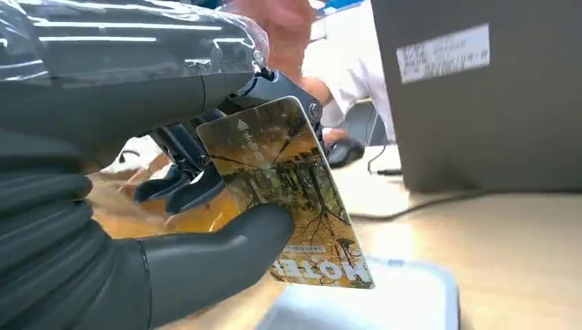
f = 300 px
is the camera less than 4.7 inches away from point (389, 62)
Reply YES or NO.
NO.

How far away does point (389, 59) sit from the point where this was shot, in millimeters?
281 millimeters.

